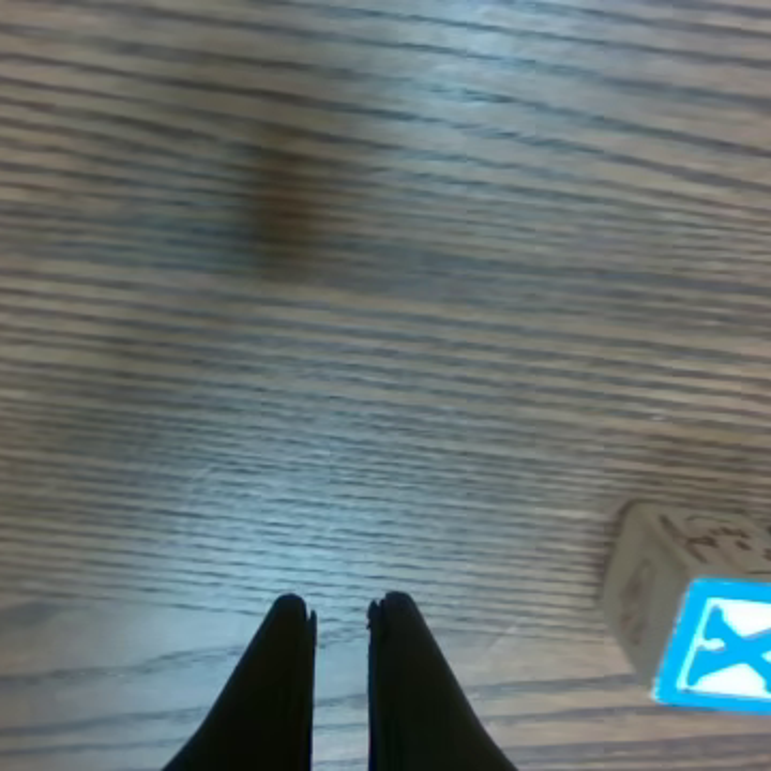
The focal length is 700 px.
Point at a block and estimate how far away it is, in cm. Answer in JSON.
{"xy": [722, 609], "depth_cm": 13.1}
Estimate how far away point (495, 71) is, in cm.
12.9
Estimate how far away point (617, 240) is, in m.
0.139
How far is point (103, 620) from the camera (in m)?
0.165
